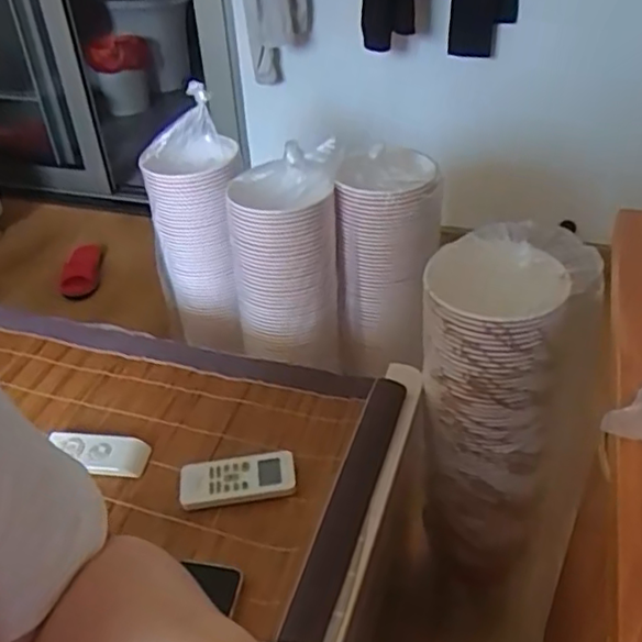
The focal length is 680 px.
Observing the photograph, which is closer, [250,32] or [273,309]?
[273,309]

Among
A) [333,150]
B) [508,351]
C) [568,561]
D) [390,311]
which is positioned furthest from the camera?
[390,311]

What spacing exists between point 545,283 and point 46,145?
1.934m

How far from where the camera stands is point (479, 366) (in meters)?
0.787

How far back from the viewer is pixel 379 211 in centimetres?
103.6

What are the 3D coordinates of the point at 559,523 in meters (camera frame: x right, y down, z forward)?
(0.362, 0.308, 1.037)

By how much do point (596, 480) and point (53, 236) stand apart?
1.904m

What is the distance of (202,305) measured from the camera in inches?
49.61

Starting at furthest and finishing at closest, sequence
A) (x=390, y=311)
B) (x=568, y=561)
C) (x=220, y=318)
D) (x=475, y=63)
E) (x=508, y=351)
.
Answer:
(x=475, y=63) > (x=220, y=318) > (x=390, y=311) > (x=568, y=561) > (x=508, y=351)

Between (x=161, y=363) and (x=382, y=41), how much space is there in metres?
1.003

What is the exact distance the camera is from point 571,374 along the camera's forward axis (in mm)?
1065

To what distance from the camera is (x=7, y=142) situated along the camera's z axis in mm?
2272

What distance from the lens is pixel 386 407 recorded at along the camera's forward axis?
89.8 centimetres

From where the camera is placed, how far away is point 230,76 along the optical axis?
6.526 feet

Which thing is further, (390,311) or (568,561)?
(390,311)

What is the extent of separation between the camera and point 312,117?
77.17 inches

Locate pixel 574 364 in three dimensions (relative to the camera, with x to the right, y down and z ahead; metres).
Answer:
(0.402, 0.069, 1.082)

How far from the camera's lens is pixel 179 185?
112.6 centimetres

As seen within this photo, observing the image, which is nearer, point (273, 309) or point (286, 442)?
point (286, 442)

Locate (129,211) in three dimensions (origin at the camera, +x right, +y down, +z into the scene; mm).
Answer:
(-622, -354, 2211)

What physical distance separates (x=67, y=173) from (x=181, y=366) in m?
1.569

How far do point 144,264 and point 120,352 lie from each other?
4.140 feet

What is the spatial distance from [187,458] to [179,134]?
558mm
